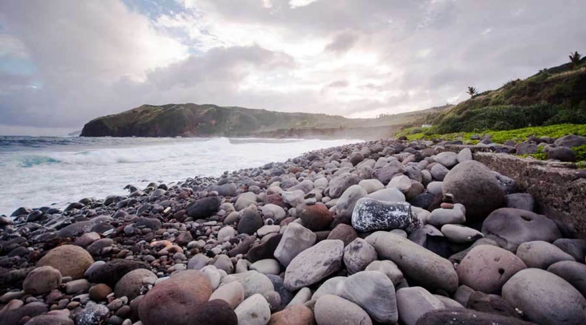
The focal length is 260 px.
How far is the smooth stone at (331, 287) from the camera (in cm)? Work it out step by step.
Edges: (311, 299), (347, 277)
Actual size ≈ 33.1 cm
Apparent size = √((347 − 311)² + (299 − 277)²) = 42 px
Depth = focal length × actual size ÷ apparent size = 260 × 33.1 ÷ 42 = 204.9 cm
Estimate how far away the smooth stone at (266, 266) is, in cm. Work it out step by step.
Edges: (249, 267), (280, 268)
Actual size ≈ 33.7 cm
Apparent size = √((280 − 249)² + (268 − 267)²) = 31 px
Depth = focal length × actual size ÷ apparent size = 260 × 33.7 ÷ 31 = 282.6 cm
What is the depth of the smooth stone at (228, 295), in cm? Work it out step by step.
Edges: (210, 296), (244, 296)
Actual size ≈ 27.9 cm
Apparent size = 244 − 210 = 34 px
Depth = focal length × actual size ÷ apparent size = 260 × 27.9 ÷ 34 = 213.4 cm
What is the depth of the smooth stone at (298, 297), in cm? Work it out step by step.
Edges: (306, 287), (286, 308)
Actual size ≈ 23.4 cm
Apparent size = √((306 − 286)² + (308 − 287)²) = 29 px
Depth = focal length × actual size ÷ apparent size = 260 × 23.4 ÷ 29 = 209.8 cm
